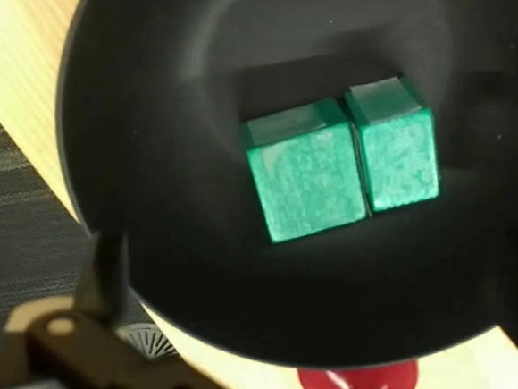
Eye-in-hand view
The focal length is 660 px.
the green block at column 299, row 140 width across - 37 mm.
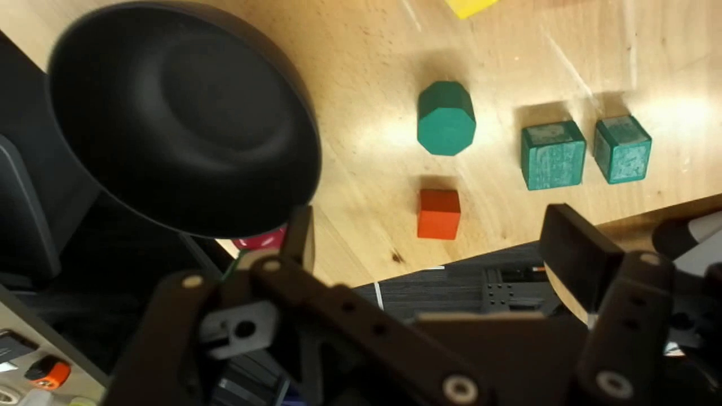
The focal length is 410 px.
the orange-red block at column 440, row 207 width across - 35 mm.
